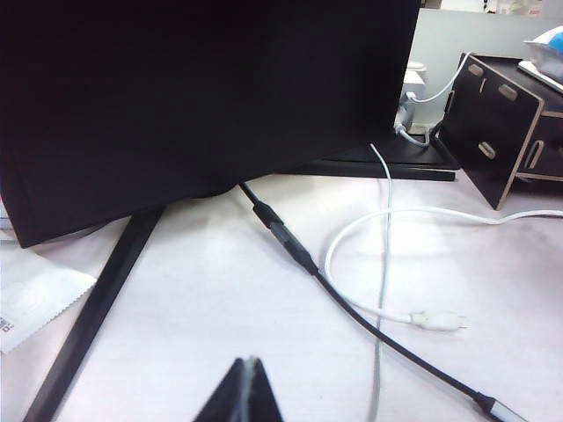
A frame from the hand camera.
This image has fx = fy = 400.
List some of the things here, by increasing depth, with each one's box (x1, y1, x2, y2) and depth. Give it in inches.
- black cable: [239, 183, 525, 421]; 9.0 in
- black monitor: [0, 0, 420, 246]; 10.4 in
- white plastic packet: [0, 244, 96, 353]; 11.2 in
- white USB cable: [324, 206, 563, 331]; 11.2 in
- black desk organizer: [440, 55, 563, 209]; 16.6 in
- white power adapter: [395, 70, 426, 130]; 20.4 in
- white USB cable: [393, 103, 430, 148]; 21.2 in

